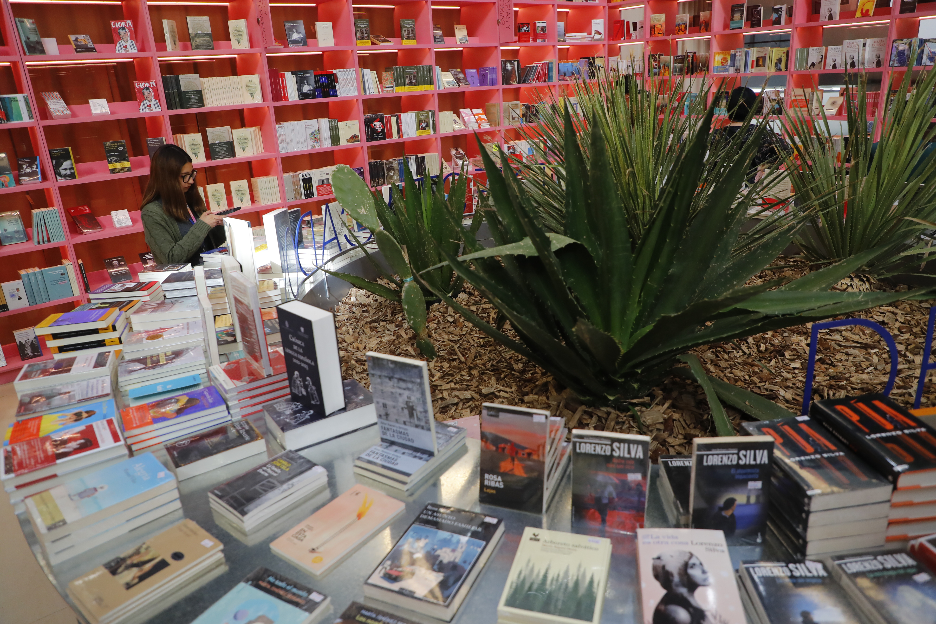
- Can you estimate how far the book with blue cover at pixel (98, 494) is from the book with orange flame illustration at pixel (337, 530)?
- Roughly 0.41 m
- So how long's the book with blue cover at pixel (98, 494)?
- Roughly 0.24 m
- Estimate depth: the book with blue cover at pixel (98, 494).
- Roughly 1.27 m
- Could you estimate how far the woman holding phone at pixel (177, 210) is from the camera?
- Roughly 3.20 m
